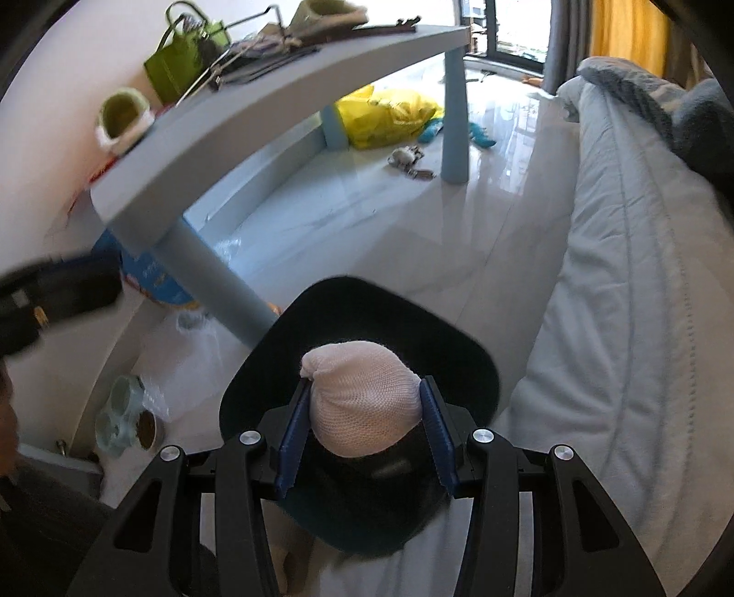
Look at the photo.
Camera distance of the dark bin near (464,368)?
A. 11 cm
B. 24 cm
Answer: B
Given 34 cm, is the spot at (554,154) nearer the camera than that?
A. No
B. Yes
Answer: A
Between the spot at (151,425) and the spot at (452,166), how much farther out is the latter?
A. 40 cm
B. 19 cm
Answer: B
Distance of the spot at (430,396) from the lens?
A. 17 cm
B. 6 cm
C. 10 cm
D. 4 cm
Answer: C
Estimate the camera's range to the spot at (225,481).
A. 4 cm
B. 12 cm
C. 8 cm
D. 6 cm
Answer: D
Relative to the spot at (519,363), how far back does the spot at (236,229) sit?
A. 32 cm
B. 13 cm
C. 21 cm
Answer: A
